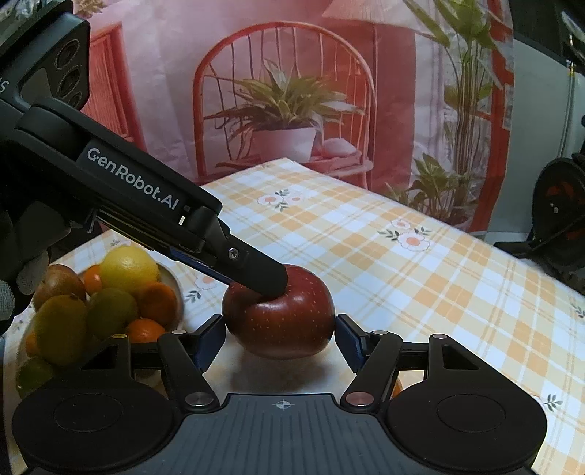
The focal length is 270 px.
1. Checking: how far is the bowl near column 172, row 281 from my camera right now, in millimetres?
~229 millimetres.
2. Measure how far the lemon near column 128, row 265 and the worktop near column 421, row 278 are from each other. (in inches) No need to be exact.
~11 inches.
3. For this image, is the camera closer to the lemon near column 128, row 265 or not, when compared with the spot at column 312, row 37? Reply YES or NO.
YES.
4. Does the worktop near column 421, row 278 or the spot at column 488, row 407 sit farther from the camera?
The worktop near column 421, row 278.
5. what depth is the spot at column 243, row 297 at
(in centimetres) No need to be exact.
~13 centimetres.
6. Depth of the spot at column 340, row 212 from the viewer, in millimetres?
~356 millimetres.
